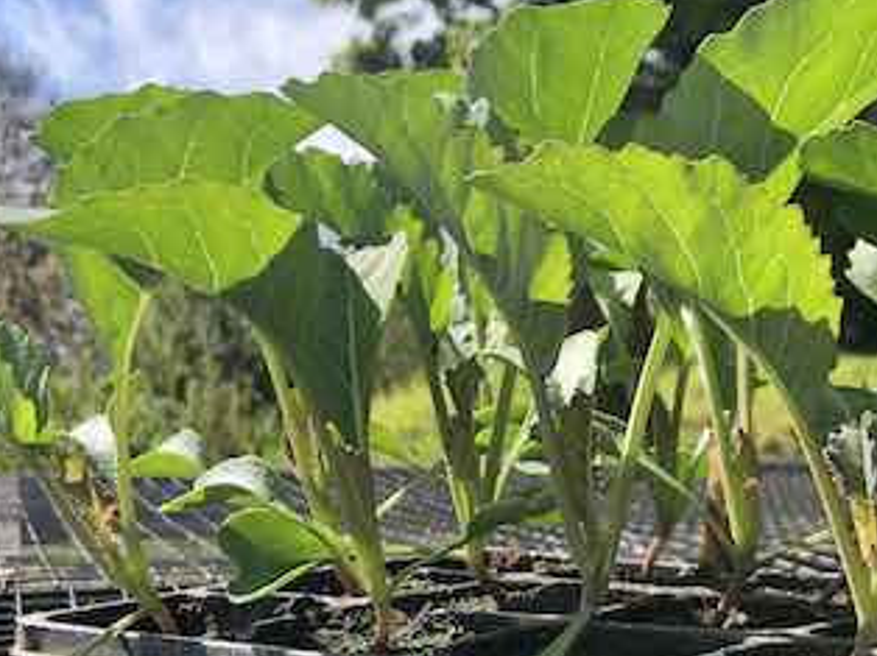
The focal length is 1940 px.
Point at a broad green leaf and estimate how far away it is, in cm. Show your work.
Pixel: (680, 224)
Endpoints: (478, 174), (842, 302)
Span in pixels = sqrt((842 - 478)**2 + (302 - 174)**2) = 386 px
True span ~ 6.5 cm
Depth = focal length * true span / span in pixels = 1940 * 6.5 / 386 = 32.7 cm
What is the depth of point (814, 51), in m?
0.39
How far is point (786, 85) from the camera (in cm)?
39.3
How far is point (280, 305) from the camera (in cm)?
39.4
